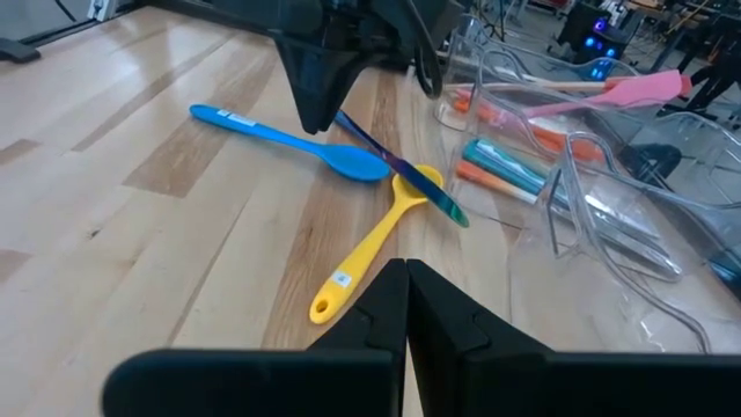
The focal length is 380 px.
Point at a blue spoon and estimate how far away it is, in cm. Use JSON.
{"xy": [351, 160], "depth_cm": 34.9}
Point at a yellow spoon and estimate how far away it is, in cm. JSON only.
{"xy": [340, 284], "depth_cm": 24.1}
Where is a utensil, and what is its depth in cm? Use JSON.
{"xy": [402, 167], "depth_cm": 35.2}
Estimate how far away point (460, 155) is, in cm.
41.9
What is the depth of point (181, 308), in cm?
21.3
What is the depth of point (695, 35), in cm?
396.0
